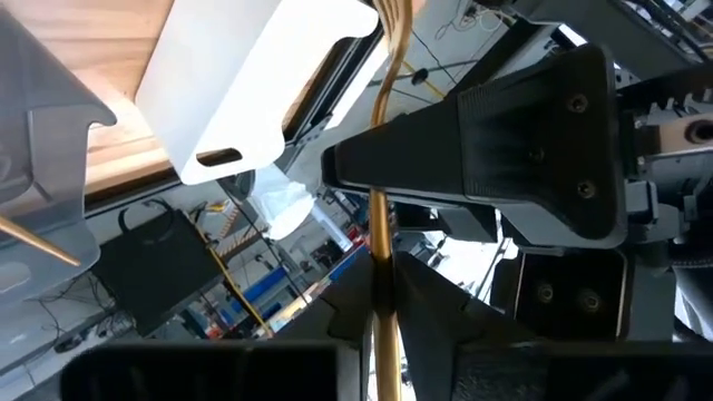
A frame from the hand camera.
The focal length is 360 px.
How far to the left or right of where the gripper is pointing is the grey bin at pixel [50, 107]?
14.8 cm left
How much up-down offset separates the grey bin from the TCP's approach line in the tool frame?
4.0 cm up
Along the gripper's forward direction, how far do the fingertips have left to the grey bin?
roughly 7.1 cm
